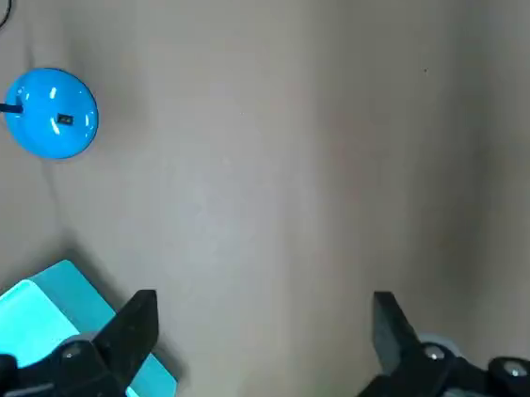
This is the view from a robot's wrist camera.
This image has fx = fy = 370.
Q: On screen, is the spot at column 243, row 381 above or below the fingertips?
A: below
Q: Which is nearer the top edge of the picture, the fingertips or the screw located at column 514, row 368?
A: the fingertips
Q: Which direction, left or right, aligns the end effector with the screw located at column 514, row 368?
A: right
